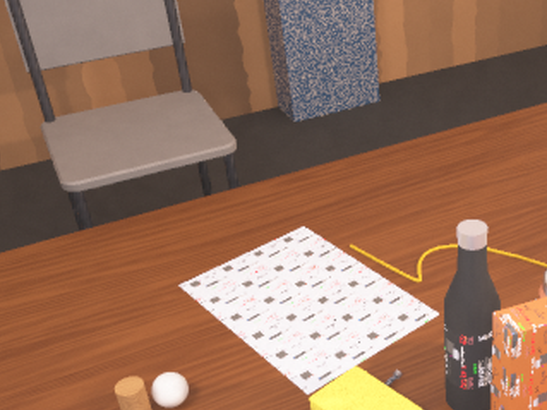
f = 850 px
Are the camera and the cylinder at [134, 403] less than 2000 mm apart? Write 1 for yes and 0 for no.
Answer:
1
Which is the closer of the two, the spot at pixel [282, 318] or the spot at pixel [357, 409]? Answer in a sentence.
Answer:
Of the spot at pixel [357, 409] and the spot at pixel [282, 318], the one nearer the lens is the spot at pixel [357, 409].
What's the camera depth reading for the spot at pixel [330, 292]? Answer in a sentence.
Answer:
The z-distance from the camera to the spot at pixel [330, 292] is 1140 mm.
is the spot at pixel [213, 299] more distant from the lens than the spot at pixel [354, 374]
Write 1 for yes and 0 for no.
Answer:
1
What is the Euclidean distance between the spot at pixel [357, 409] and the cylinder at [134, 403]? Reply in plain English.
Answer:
Straight-line distance, the spot at pixel [357, 409] to the cylinder at [134, 403]: 241 mm.
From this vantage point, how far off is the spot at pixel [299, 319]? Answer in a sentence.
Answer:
The spot at pixel [299, 319] appears at a camera distance of 1099 mm.
